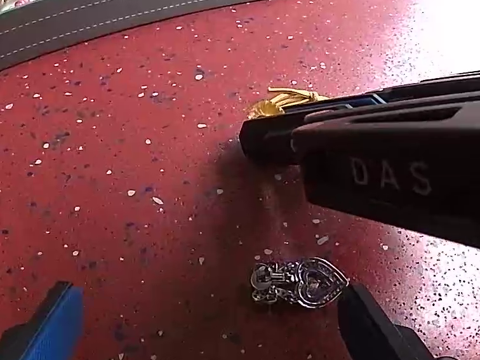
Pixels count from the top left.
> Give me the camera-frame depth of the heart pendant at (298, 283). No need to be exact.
approx. 13 centimetres
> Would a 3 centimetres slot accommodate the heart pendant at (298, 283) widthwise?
yes
